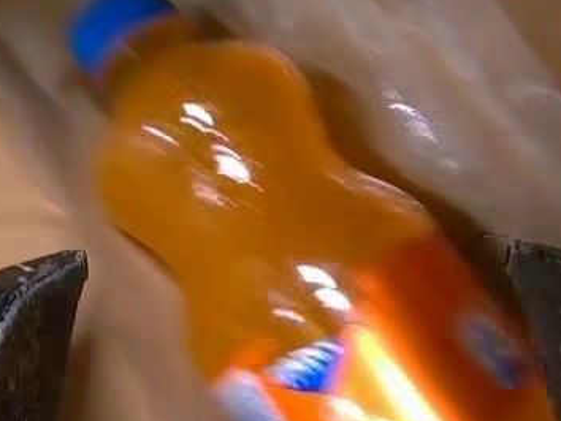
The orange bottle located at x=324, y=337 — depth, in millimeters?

107

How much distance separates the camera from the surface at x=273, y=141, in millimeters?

115

